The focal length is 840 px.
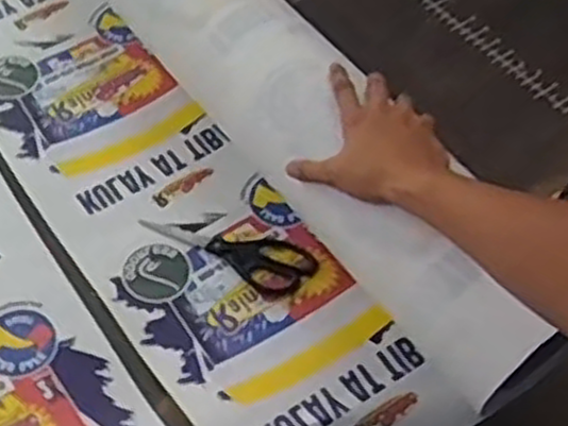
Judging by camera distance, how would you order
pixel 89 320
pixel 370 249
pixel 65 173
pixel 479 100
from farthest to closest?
pixel 479 100, pixel 65 173, pixel 89 320, pixel 370 249

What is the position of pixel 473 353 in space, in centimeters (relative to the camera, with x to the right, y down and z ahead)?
(16.3, 12.1, 72.5)

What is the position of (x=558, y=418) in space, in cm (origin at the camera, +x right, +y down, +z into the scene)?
(49.0, 36.7, 151.3)

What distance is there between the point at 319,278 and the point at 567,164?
440 mm

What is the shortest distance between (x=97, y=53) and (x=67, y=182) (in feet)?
0.737

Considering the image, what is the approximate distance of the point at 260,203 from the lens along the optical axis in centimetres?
95.0

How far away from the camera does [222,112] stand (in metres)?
0.886

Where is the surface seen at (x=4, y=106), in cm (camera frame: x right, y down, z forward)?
(-34.5, -13.2, 102.0)

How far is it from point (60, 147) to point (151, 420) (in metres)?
0.375

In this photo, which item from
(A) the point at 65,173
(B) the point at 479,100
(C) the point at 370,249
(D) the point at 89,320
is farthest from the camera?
(B) the point at 479,100

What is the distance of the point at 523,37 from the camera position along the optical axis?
1.207 meters

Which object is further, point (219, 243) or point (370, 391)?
point (219, 243)

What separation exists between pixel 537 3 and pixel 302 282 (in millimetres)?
546

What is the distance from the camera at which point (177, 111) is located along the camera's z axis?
1.010 m

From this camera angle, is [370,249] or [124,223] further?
[124,223]

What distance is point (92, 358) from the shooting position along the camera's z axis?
822 millimetres

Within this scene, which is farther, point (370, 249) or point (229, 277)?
point (229, 277)

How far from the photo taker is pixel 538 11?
1.161 meters

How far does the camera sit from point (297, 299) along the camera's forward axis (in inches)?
34.20

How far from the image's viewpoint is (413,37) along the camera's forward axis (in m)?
1.141

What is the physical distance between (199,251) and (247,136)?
137 millimetres

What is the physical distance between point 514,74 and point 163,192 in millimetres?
473

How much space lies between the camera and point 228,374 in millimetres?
794
